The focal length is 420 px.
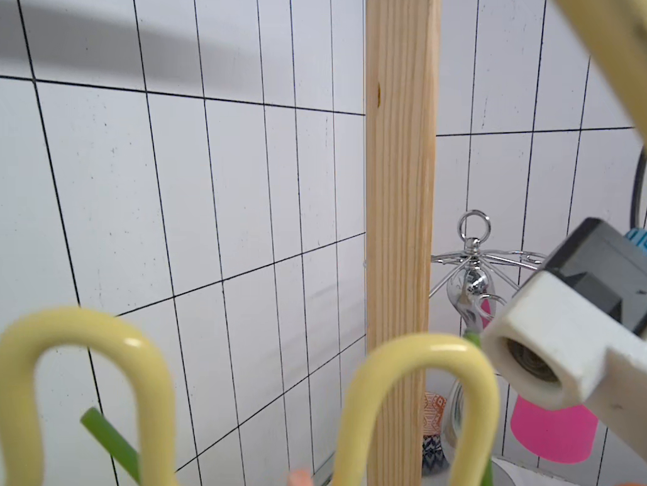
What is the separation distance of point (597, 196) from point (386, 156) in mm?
372

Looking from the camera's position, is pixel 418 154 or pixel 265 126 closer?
pixel 418 154

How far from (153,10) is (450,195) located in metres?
0.427

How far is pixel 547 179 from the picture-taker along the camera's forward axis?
547 mm

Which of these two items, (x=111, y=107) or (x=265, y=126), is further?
(x=265, y=126)

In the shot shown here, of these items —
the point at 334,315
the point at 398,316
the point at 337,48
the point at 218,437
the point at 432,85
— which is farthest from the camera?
the point at 334,315

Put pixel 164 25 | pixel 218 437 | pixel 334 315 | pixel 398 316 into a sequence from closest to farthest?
pixel 398 316
pixel 164 25
pixel 218 437
pixel 334 315

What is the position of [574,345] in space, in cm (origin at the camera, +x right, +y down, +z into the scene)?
(5.8, 2.2, 9.3)

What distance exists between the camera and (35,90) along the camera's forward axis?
287 mm

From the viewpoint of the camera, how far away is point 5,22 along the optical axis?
0.273 metres

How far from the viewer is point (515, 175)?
566 mm

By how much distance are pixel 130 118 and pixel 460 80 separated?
43.1cm

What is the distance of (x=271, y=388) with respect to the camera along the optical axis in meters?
0.494

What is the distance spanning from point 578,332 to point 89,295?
32.4 cm

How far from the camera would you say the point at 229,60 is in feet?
1.358

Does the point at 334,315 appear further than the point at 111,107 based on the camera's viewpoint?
Yes

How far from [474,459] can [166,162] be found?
13.57 inches

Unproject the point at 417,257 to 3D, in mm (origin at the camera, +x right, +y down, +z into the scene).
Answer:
(66, 11, 294)

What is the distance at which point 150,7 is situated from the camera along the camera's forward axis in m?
0.348

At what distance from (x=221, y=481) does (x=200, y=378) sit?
0.394ft

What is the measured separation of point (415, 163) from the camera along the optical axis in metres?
0.282

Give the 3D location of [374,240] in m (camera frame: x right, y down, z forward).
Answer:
(0.038, 0.000, 0.307)

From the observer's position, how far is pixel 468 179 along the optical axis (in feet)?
1.978
